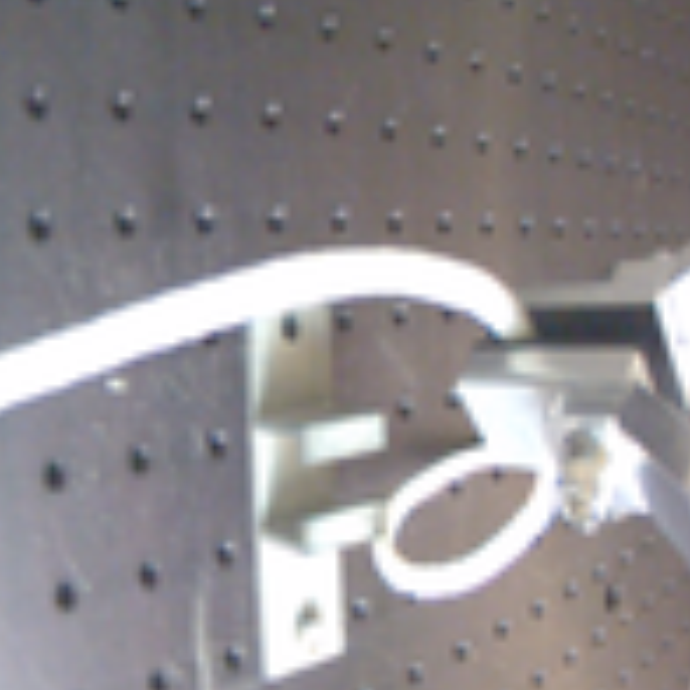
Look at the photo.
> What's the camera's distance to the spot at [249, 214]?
It's about 22 centimetres away.
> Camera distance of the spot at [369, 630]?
It's 25 centimetres away.
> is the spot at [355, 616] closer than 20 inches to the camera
yep
